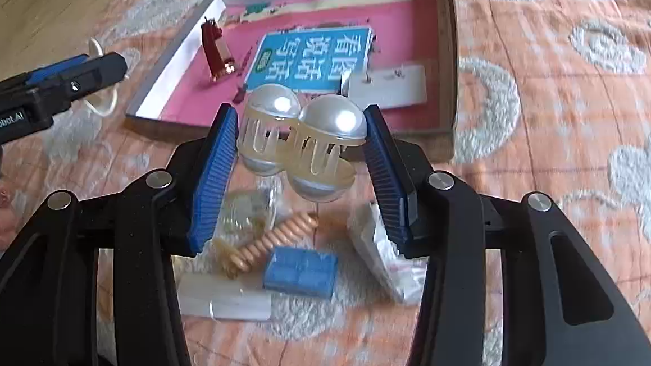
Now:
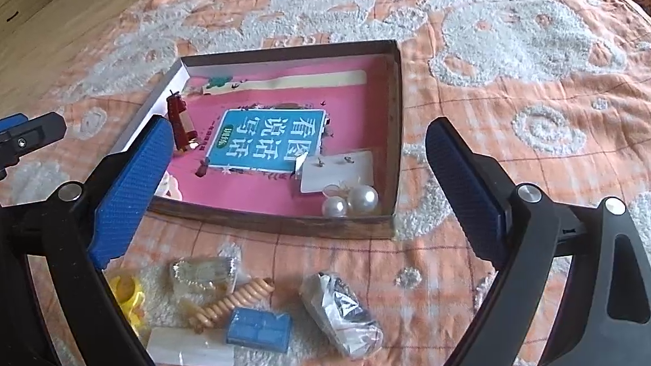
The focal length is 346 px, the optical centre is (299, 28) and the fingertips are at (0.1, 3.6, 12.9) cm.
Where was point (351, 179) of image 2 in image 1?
[402, 93]
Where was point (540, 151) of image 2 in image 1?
[601, 67]
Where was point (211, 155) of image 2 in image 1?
[249, 80]
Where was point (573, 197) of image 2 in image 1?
[639, 119]
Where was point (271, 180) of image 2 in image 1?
[314, 100]
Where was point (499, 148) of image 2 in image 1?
[558, 62]
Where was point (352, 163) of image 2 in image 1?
[403, 77]
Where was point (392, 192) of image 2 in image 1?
[448, 107]
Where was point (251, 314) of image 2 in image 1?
[292, 253]
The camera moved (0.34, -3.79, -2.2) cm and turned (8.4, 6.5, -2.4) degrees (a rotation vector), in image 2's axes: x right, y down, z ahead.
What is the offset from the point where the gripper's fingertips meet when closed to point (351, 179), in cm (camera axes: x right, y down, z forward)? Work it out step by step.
Same point in image 1: (402, 93)
Lens distortion: too large to triangulate
Depth: about 27.3 cm
Right of the camera: about 4.5 cm
Down from the camera: about 12.9 cm
From the fingertips = (right, down, depth) - fingertips = (4.5, 12.9, 27.3) - (0.1, 3.6, 12.9) = (4.4, 9.3, 14.4) cm
Between the fingers? no
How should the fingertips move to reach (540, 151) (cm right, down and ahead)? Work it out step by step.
Same point in image 1: (601, 67)
Lens distortion: too large to triangulate
Depth: about 24.0 cm
Right of the camera: about 21.7 cm
Down from the camera: about 11.0 cm
From the fingertips = (right, down, depth) - fingertips = (21.7, 11.0, 24.0) - (0.1, 3.6, 12.9) = (21.6, 7.4, 11.1) cm
Between the fingers? no
